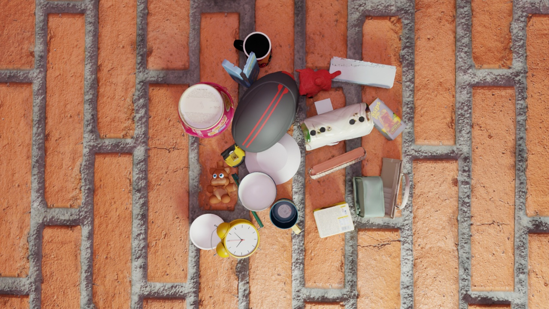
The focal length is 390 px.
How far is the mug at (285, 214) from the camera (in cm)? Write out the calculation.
Edges: (285, 198), (285, 229)
Actual span ~ 9.2 cm
Span in the image = 229 - 198 = 31 px
Depth = focal length * actual span / span in the image = 390 * 9.2 / 31 = 115.7 cm
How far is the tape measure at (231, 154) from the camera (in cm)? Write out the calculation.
Edges: (225, 163), (242, 149)
Actual span ~ 6.6 cm
Span in the image = sqrt((242 - 225)**2 + (163 - 149)**2) = 22 px
Depth = focal length * actual span / span in the image = 390 * 6.6 / 22 = 117.0 cm
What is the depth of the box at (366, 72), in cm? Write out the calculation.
Edges: (329, 67), (394, 78)
Actual span ~ 20.1 cm
Span in the image = sqrt((394 - 329)**2 + (78 - 67)**2) = 66 px
Depth = focal length * actual span / span in the image = 390 * 20.1 / 66 = 118.8 cm
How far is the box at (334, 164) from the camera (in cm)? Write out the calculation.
Edges: (309, 174), (365, 151)
Actual span ~ 18.6 cm
Span in the image = sqrt((365 - 309)**2 + (174 - 151)**2) = 61 px
Depth = focal length * actual span / span in the image = 390 * 18.6 / 61 = 118.9 cm
